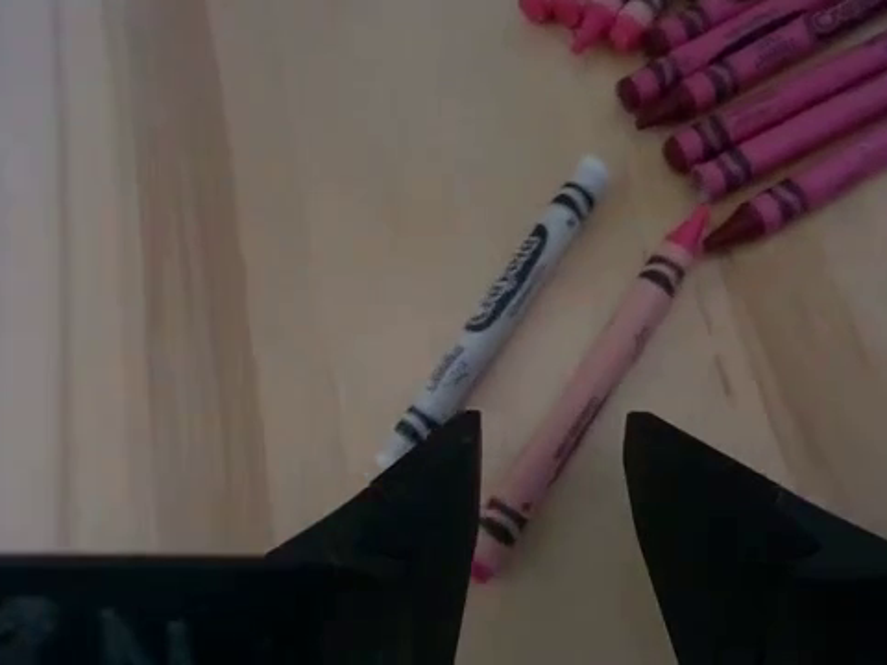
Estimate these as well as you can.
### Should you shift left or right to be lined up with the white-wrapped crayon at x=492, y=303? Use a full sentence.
From the hand's current position, the white-wrapped crayon at x=492, y=303 is to the left.

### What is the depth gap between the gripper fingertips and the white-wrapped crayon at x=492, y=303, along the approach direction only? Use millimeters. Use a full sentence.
Along the gripper's pointing direction, the white-wrapped crayon at x=492, y=303 lies ahead of the fingertips by 28mm.

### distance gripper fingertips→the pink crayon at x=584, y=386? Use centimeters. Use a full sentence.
Distance from the claw tips to the pink crayon at x=584, y=386 is estimated at 1.9cm.

